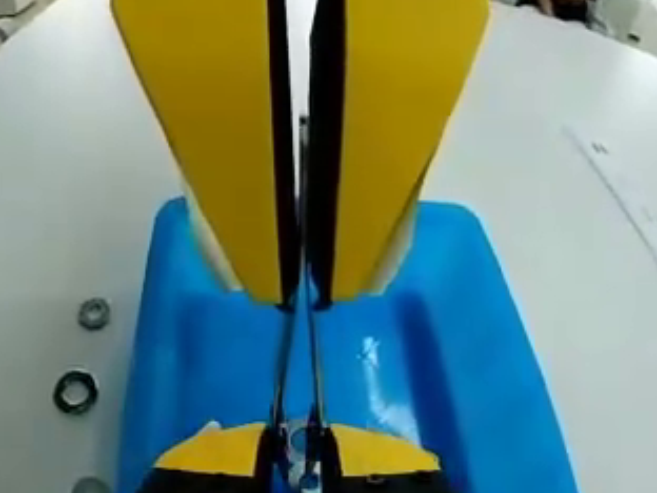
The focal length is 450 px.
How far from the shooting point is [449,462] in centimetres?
15.0

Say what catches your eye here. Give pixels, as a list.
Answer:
- tweezers (300, 365)

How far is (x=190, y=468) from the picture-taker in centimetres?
8.0

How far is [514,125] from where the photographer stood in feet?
1.132

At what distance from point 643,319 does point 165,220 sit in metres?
0.260

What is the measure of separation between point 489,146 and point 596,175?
101 millimetres

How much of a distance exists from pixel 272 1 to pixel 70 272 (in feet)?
0.599

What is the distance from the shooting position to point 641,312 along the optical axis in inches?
8.65

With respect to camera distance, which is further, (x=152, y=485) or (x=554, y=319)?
(x=554, y=319)

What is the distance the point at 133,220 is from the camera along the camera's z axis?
0.215 meters

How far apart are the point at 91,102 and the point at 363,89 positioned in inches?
12.11

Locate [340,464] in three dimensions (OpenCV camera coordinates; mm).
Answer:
(3, 46, 86)

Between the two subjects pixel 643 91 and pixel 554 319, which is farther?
pixel 643 91

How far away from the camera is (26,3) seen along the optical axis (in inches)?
95.62

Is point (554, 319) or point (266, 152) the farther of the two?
point (554, 319)

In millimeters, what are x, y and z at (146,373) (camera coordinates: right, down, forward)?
(-52, 37, 118)

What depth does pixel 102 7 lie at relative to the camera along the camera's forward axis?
44.3 centimetres

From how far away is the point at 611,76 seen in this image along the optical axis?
522 mm
